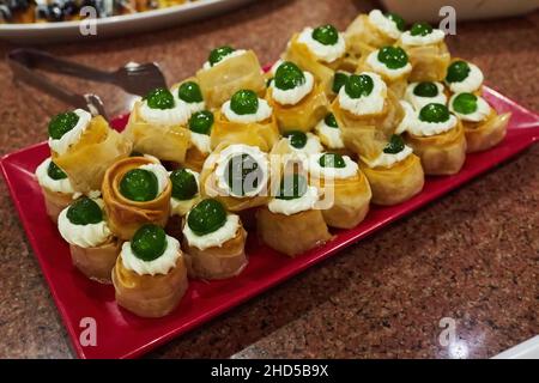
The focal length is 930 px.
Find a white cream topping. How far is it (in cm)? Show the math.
Position in the image: (153, 265)
Edge pixels: (122, 263), (180, 255)
Size in the image = √((180 - 122)² + (263 - 255)²) = 59 px
Physical size ≈ 3.9 cm
Distance = focal length · physical size / size in the image = 930 · 3.9 / 59 = 61.5 cm
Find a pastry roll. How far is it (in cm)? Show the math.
Position in the image: (150, 273)
Edge pixels: (146, 316), (155, 225)
Size in the image = √((155 - 146)² + (316 - 225)²) = 91 px
Physical size ≈ 6.2 cm
Distance = focal length · physical size / size in the image = 930 · 6.2 / 91 = 63.4 cm
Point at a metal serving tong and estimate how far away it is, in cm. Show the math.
Position in the image: (88, 101)
Edge pixels: (11, 68), (165, 86)
Size in the image = √((165 - 11)² + (86 - 68)²) = 155 px
Physical size ≈ 14.3 cm
Distance = focal length · physical size / size in the image = 930 · 14.3 / 155 = 85.8 cm
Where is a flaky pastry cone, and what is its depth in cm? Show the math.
Position in the image: (128, 208)
Edge pixels: (114, 164), (143, 224)
Size in the image = √((143 - 114)² + (224 - 164)²) = 67 px
Physical size ≈ 4.5 cm
Distance = focal length · physical size / size in the image = 930 · 4.5 / 67 = 62.5 cm
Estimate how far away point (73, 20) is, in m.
0.952
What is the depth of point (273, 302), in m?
0.680
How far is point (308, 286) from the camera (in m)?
0.690
